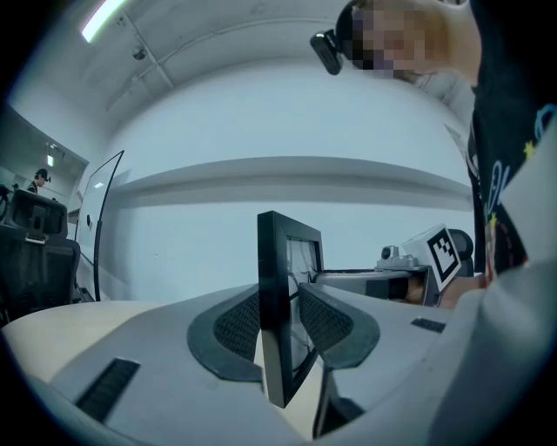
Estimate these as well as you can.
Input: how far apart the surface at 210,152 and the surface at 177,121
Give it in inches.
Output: The distance of the surface at 210,152 from the surface at 177,121 is about 25.4 in.
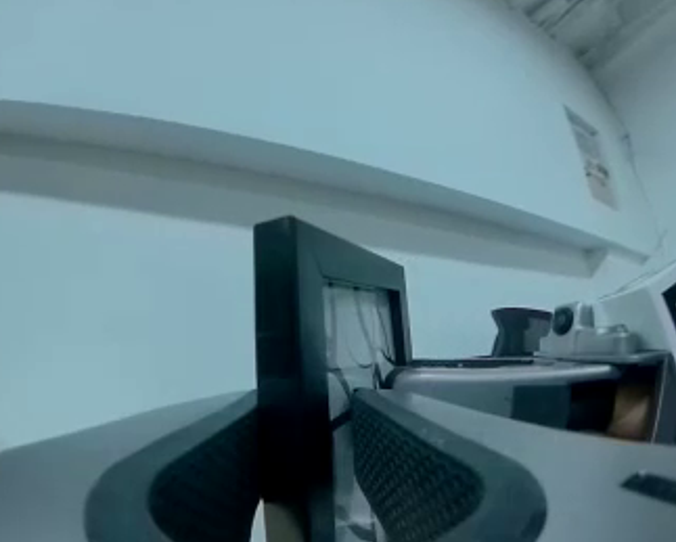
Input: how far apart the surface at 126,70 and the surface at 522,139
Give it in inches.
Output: The distance of the surface at 126,70 from the surface at 522,139 is about 52.3 in.
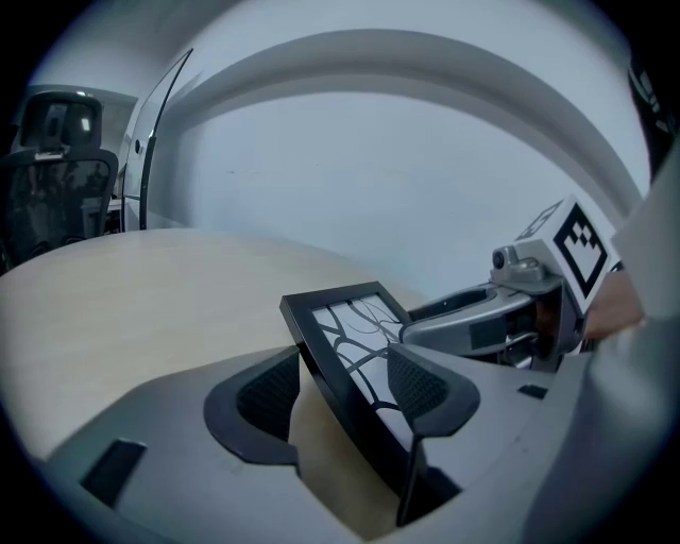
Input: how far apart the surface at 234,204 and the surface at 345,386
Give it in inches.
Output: The distance of the surface at 234,204 from the surface at 345,386 is about 31.9 in.
